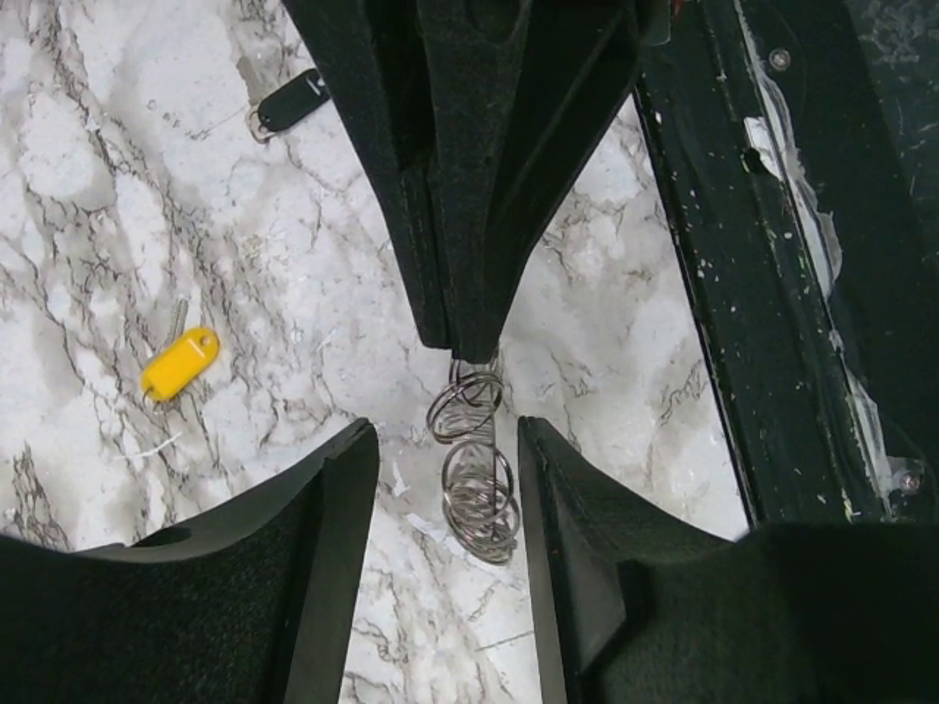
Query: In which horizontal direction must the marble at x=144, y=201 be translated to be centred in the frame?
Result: right
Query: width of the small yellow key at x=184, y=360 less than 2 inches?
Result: yes
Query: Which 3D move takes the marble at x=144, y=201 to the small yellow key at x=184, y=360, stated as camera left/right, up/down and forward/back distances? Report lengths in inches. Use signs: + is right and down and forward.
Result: [1.2, 3.6, -0.6]
